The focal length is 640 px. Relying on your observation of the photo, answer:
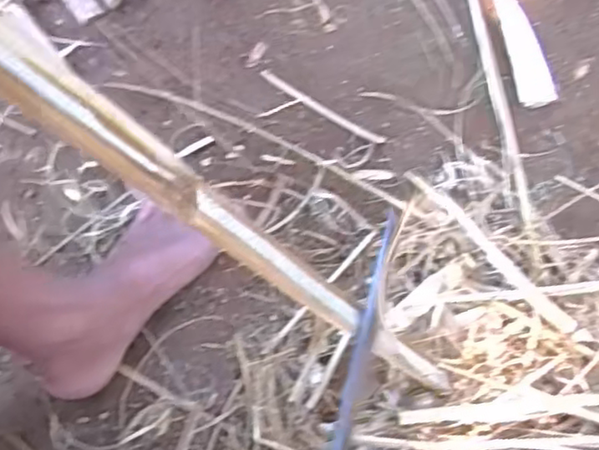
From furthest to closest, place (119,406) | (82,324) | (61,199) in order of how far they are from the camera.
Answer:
(61,199)
(119,406)
(82,324)

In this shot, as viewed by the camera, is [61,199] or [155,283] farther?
[61,199]

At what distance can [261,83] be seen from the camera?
76.4cm

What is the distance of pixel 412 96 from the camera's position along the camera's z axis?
0.754m

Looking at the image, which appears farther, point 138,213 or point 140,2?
point 140,2

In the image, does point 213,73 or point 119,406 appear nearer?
point 119,406

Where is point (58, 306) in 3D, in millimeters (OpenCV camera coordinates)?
(-188, 63, 506)

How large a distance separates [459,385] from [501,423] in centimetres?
5.9

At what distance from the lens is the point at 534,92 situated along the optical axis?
0.733m

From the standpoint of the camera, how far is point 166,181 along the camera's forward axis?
0.313 metres

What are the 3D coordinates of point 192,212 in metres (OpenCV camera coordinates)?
(-0.054, -0.006, 0.325)

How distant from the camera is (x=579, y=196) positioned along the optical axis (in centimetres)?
66.8

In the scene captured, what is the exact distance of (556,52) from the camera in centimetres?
77.3

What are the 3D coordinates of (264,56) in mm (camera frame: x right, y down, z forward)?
(-42, -203, 782)

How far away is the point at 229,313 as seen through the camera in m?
0.625

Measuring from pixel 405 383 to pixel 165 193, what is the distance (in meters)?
0.380

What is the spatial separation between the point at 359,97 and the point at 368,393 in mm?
345

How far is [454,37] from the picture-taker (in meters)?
0.775

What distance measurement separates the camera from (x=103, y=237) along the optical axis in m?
0.651

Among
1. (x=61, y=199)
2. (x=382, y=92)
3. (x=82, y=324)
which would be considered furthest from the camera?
(x=382, y=92)

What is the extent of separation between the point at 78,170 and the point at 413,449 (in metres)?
0.432

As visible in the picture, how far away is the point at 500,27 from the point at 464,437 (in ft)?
1.615

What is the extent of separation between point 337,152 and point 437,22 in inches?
8.54
